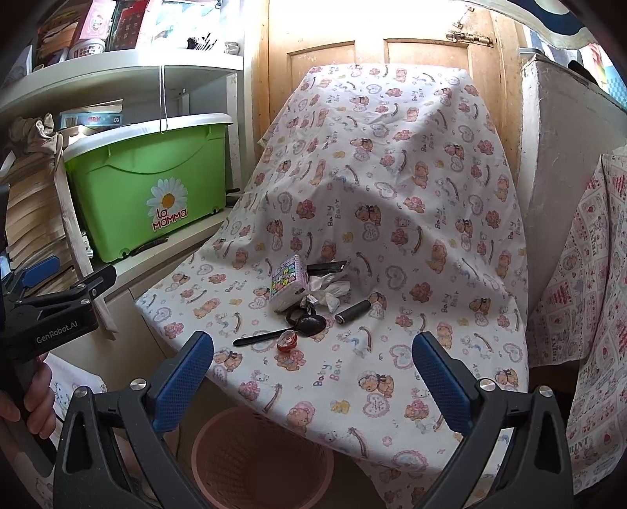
Q: Depth of the spot at pixel (489, 160) from the viewer in cm?
A: 30.5 cm
Q: Is the spot at pixel (294, 121) less than 20 cm away from where the picture was taken? (yes/no)
A: no
Q: What distance separates the spot at pixel (197, 453) from the camera in cm?
A: 28.3 cm
Q: What's the straight distance from the spot at pixel (384, 191) over to the spot at pixel (202, 204) in cm?
A: 46.7 cm
Q: Depth estimate for the spot at pixel (384, 191), please. [cm]
A: 30.6 cm
Q: Who is nearer to the camera, the spot at pixel (434, 178) or the spot at pixel (259, 456)?
A: the spot at pixel (434, 178)
